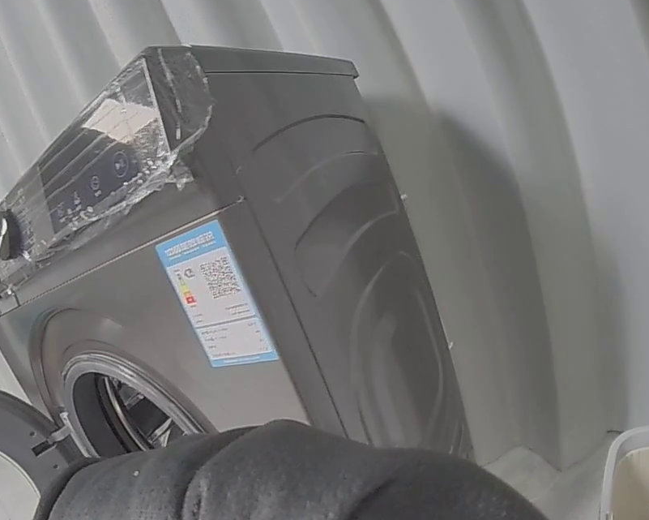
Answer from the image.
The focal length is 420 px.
Q1. which is deeper point (253, 126) or point (109, 406)
Reply in plain English.
A1. Of the two, point (253, 126) and point (109, 406), the farther is point (109, 406).

Q2. Less than 60cm between the lens and point (290, 43)? (Y/N)
A2. N.

Q3. Which of point (491, 345) and point (459, 70) is at the greater distance from the camera? Reply in plain English.
A3. Of point (491, 345) and point (459, 70), the more remote from the camera is point (491, 345).

Q4. Do you think point (441, 440) or point (301, 220) is closer to the camera? Reply in plain English.
A4. Checking point (441, 440) against point (301, 220), the one with less depth is point (301, 220).

Q5. Please determine how far apart point (301, 220) and point (441, 440) are. Reply in plain English.
A5. The distance of point (301, 220) from point (441, 440) is about 38.1cm.

